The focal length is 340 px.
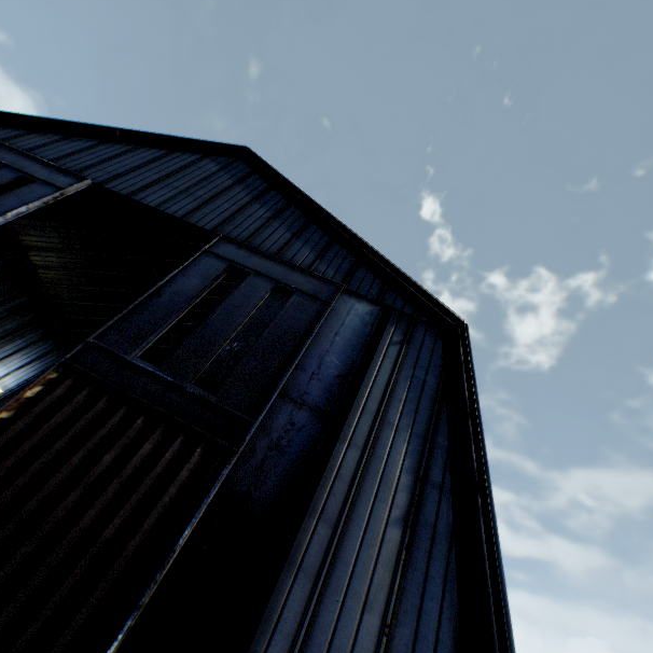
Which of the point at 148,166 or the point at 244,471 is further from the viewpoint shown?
the point at 148,166

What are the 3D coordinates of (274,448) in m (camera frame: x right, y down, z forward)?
(-1.14, 2.66, 7.47)

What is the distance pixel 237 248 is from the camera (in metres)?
11.6

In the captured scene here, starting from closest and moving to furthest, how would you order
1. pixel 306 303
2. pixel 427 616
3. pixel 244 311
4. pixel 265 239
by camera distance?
1. pixel 427 616
2. pixel 244 311
3. pixel 306 303
4. pixel 265 239

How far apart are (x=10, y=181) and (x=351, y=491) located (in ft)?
49.7

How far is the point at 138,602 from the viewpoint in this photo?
538 centimetres

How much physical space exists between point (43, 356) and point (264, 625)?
27222 millimetres

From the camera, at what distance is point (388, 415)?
8.54 meters

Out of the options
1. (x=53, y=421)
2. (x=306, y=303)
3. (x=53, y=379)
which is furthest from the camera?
(x=306, y=303)

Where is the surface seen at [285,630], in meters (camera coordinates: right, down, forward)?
(-0.68, 4.94, 5.56)

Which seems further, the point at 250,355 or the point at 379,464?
the point at 250,355

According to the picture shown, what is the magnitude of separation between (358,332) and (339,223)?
17.3 ft

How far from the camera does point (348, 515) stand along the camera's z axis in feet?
22.5

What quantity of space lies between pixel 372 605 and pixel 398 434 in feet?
10.9

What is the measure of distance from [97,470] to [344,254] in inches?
378

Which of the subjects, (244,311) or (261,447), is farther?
(244,311)

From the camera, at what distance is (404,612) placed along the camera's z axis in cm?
601

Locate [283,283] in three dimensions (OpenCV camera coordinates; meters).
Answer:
(-1.34, -1.34, 10.77)

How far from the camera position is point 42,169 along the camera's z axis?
1265 centimetres

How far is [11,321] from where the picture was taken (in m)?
21.5

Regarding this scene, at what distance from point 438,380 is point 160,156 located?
1485 centimetres

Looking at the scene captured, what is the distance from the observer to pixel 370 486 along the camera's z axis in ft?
24.0

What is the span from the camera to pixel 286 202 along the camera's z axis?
14.4 metres
